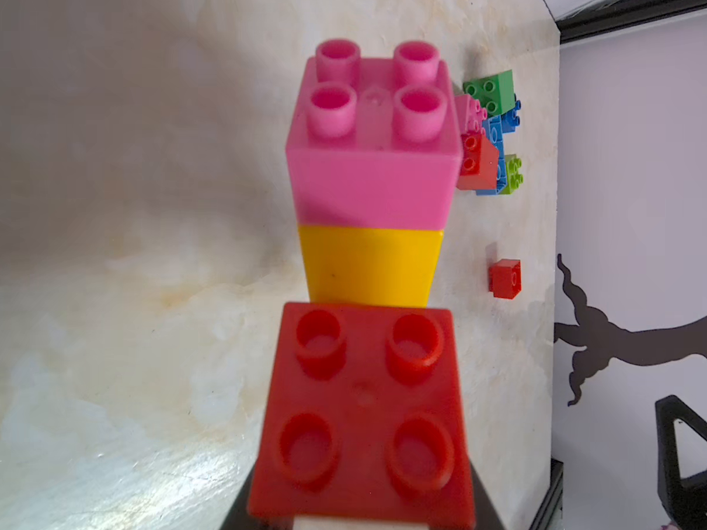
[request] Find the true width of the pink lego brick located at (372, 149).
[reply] About 0.030 metres, judging by the image.
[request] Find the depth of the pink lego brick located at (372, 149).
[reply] Looks like 0.068 metres.
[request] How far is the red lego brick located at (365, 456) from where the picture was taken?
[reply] Estimated at 0.062 metres.
